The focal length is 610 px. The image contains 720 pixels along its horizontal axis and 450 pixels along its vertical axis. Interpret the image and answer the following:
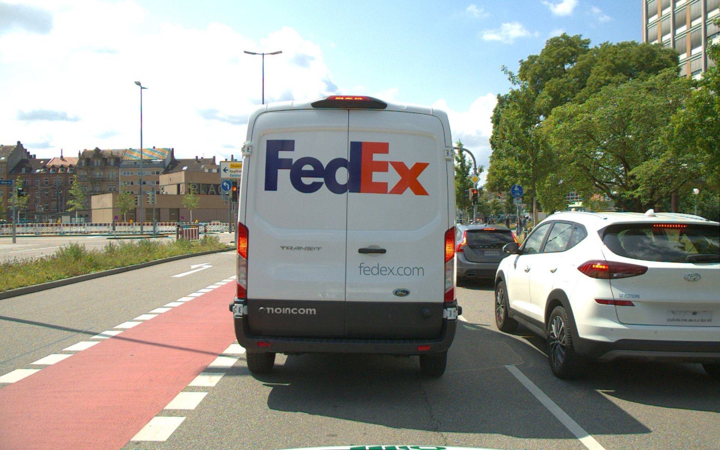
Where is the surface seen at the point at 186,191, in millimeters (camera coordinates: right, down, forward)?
(-23535, -3733, 79565)

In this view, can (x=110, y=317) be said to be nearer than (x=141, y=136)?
Yes

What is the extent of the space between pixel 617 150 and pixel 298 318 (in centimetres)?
3103

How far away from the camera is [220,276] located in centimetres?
1620

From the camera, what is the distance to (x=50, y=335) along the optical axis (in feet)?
26.1

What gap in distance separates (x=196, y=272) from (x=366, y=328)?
42.2ft

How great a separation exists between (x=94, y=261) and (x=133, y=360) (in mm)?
10503

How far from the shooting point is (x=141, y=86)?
169ft

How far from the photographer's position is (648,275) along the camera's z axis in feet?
17.7

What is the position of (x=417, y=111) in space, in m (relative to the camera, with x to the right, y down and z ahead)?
(0.46, -0.92, 5.32)

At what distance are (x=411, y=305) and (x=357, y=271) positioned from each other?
521 millimetres

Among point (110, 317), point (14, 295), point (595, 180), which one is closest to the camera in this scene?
point (110, 317)

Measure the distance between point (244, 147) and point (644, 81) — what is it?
30.7 m

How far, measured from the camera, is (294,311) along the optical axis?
17.1 feet

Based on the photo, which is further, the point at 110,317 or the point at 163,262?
the point at 163,262

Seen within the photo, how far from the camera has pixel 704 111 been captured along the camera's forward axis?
17148mm

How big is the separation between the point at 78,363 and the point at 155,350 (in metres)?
0.86

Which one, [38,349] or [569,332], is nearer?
[569,332]

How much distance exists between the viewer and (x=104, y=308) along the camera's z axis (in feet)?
33.5

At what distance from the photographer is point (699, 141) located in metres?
17.3

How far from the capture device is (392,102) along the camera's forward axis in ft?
17.0

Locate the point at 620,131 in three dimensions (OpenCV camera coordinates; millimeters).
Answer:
(14299, -4829, 33974)

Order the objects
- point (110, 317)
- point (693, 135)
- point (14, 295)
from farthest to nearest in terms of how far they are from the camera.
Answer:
point (693, 135)
point (14, 295)
point (110, 317)
